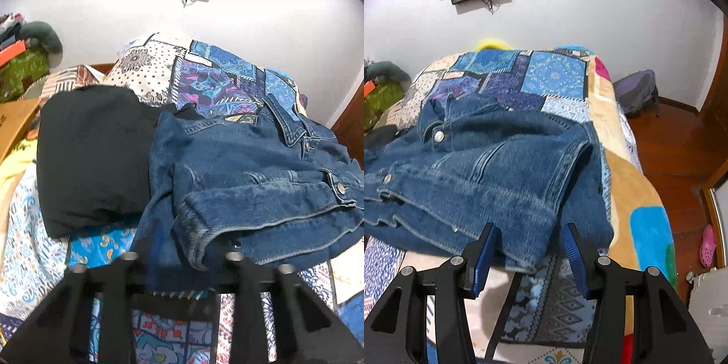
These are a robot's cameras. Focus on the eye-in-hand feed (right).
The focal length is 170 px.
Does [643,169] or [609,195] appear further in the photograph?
[643,169]

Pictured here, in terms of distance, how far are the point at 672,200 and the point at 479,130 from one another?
1.011m

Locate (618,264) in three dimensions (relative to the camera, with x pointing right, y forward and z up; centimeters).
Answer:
(3.7, 7.3, -4.0)

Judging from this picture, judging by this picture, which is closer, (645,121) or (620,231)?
(620,231)

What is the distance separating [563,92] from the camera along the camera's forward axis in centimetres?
48.0

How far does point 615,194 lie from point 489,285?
0.576 ft

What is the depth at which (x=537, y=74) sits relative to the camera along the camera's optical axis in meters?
0.486

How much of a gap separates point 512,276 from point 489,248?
6.7 cm

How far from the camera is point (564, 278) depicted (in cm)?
13.8

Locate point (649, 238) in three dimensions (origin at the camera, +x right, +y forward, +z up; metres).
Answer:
(0.134, 0.184, -0.071)

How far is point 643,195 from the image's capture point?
0.736ft

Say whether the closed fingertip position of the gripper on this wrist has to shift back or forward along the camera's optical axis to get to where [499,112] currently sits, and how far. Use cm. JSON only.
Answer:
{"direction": "forward", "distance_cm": 8.9}

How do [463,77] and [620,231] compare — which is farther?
[463,77]

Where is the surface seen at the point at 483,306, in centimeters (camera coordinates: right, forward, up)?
(-5.1, 11.2, -10.6)

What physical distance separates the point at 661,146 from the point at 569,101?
0.918 m

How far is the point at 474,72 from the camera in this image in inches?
18.67

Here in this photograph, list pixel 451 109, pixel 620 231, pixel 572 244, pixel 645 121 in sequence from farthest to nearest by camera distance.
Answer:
pixel 645 121
pixel 451 109
pixel 620 231
pixel 572 244

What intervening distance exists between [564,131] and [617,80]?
55.81 inches

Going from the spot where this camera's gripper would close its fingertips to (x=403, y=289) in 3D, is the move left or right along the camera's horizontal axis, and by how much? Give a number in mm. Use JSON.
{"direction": "left", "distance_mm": 46}

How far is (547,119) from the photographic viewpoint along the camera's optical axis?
211 millimetres

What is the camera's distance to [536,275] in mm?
139

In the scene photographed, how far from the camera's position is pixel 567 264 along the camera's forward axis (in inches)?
5.80

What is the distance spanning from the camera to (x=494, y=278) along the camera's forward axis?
13.3 centimetres

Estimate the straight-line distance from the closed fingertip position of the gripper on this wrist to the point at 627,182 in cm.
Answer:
16.8

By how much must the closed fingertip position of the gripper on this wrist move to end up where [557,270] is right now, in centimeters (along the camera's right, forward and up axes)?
(2.4, 1.5, -4.1)

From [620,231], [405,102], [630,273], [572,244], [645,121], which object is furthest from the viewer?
[645,121]

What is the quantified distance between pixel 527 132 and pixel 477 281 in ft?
0.608
